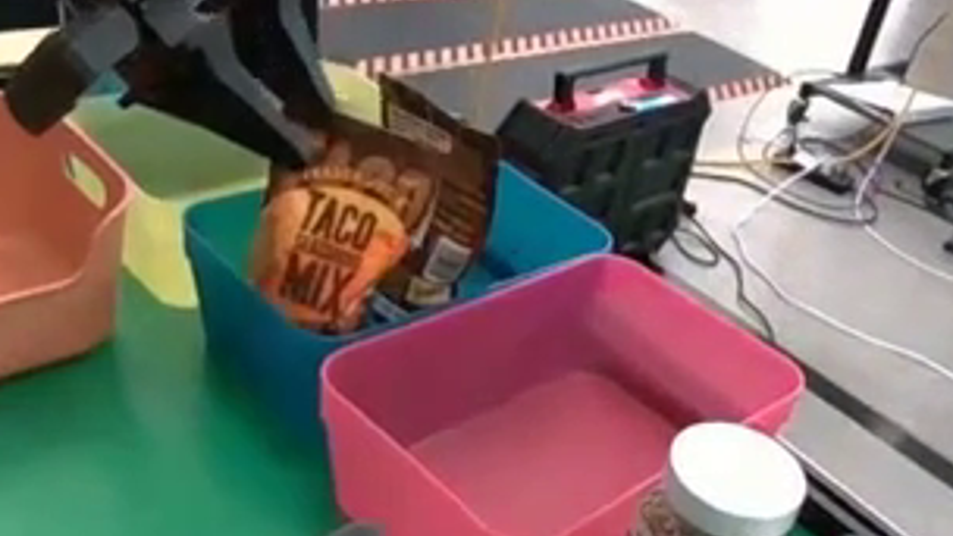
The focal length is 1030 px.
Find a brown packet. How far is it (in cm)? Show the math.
Pixel: (340, 208)
Endpoints: (270, 188), (400, 258)
Size in the image = sqrt((400 - 270)^2 + (258 - 188)^2) = 148 px
Actual size ≈ 6.6 cm
Distance = focal length * actual size / size in the image = 1030 * 6.6 / 148 = 45.9 cm
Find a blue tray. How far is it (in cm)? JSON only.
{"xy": [543, 233], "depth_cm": 55.6}
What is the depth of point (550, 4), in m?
3.775
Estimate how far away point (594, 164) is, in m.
2.095
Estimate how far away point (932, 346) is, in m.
2.345
